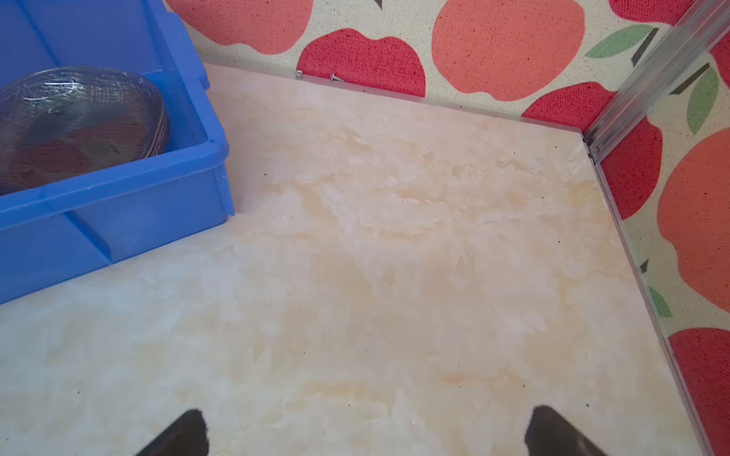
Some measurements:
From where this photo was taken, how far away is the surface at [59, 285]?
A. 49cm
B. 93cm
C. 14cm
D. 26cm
D. 26cm

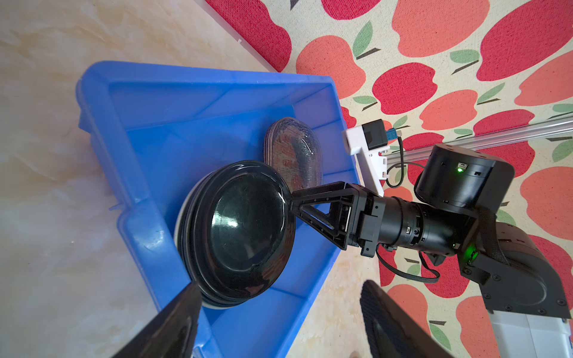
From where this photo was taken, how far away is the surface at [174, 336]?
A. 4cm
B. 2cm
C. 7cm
C. 7cm

